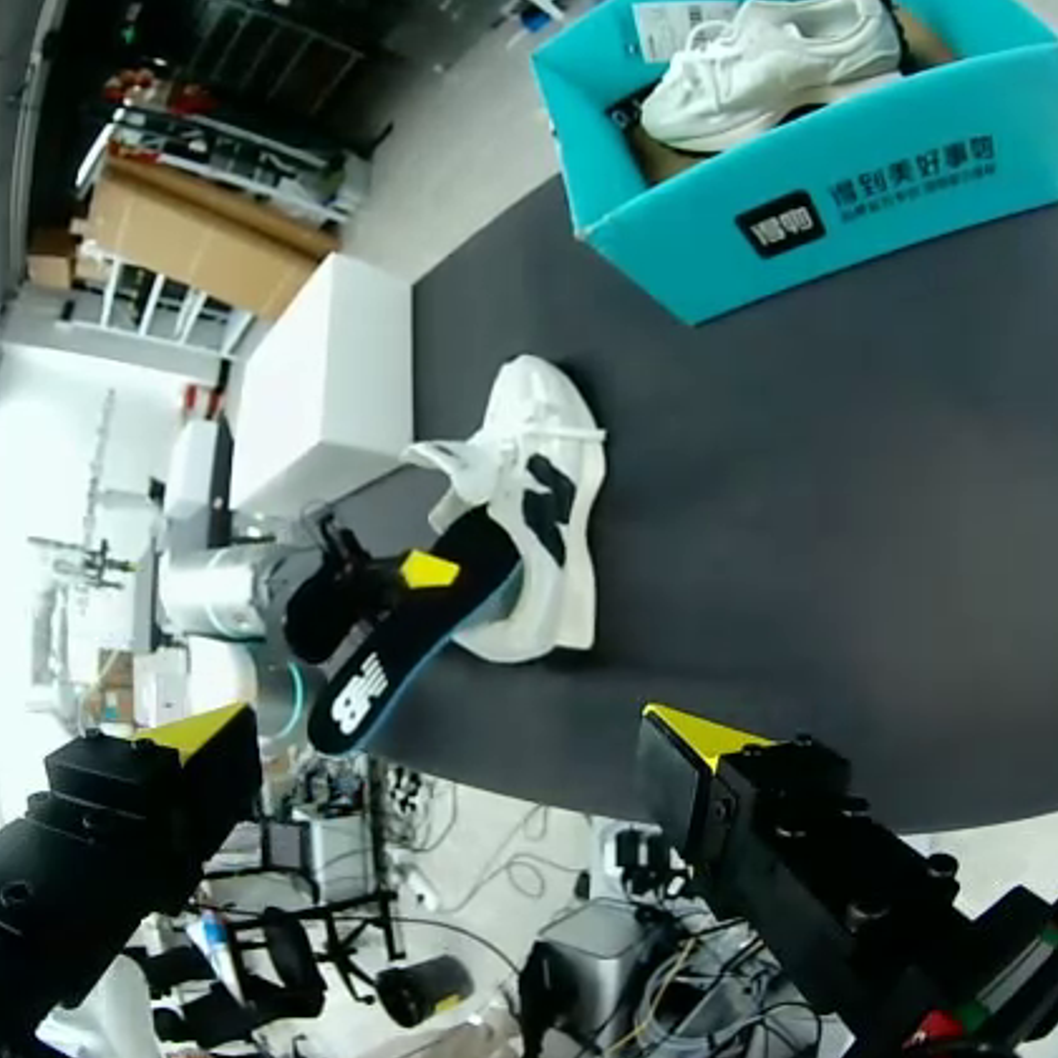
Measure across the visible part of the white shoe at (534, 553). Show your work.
Physical size ~ 24.2 cm
Edges: (489, 397), (562, 646)
Size in the image = sqrt((562 - 489)**2 + (646 - 397)**2) = 259 px
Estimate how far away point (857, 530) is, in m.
0.285
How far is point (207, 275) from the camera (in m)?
3.216
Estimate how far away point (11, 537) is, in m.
3.421
